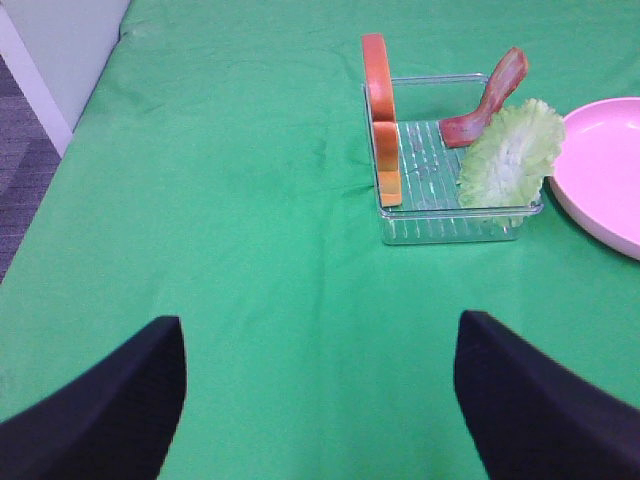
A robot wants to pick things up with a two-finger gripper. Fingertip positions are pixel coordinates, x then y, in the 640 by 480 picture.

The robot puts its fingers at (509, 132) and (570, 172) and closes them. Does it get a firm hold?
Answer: No

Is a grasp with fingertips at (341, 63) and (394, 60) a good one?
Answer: No

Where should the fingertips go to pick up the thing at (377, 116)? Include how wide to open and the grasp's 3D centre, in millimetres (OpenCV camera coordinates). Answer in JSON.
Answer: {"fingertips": [[465, 134], [566, 157]], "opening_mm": 86, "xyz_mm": [174, -64, 441]}

